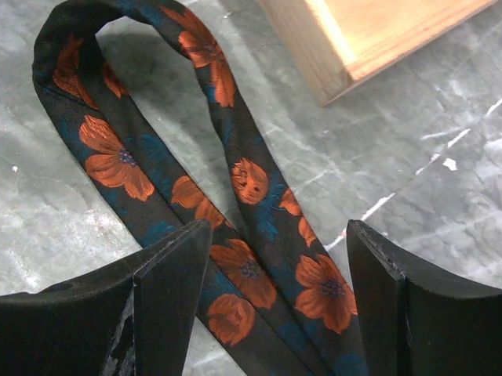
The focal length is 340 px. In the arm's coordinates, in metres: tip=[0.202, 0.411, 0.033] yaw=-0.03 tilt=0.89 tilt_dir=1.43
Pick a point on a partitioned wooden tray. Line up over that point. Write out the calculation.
Partitioned wooden tray: pixel (385, 23)
Where the gripper would land: (274, 225)
Offset right in the picture ≈ 0.058 m
Offset up in the picture ≈ 0.105 m
Picture right, in the arm's axes = (cos(yaw), sin(yaw)) = (cos(-0.03), sin(-0.03)) = (1.000, -0.030)
Picture up, in the arm's axes = (-sin(yaw), cos(yaw)) = (0.030, 1.000)
Move = offset right × picture right + offset up × picture up = 0.058 × (1.000, -0.030) + 0.105 × (0.030, 1.000) = (0.061, 0.103) m
Target = tip + move = (0.202, 0.411) + (0.061, 0.103) = (0.263, 0.514) m
Distance to move = √(0.061² + 0.103²) = 0.120 m
Lined up before the move (within 0.02 m)? 0.120 ≥ 0.02, so no
